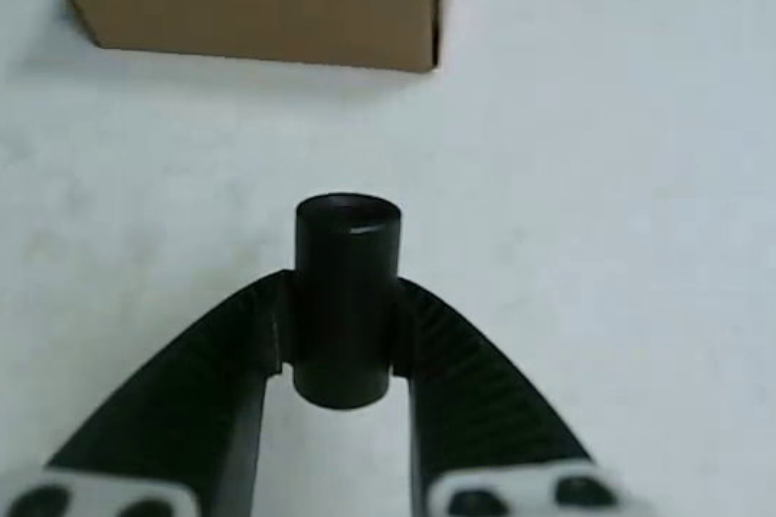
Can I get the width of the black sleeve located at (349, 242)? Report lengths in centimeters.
1.8 cm
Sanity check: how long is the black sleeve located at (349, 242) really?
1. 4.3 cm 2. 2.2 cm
1. 4.3 cm
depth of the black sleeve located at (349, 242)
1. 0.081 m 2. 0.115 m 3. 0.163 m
2. 0.115 m
